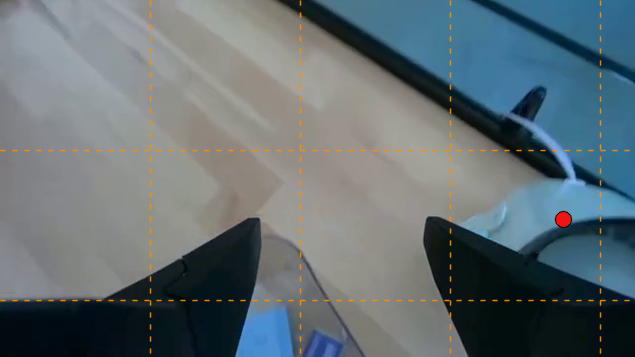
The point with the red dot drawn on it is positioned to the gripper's right.
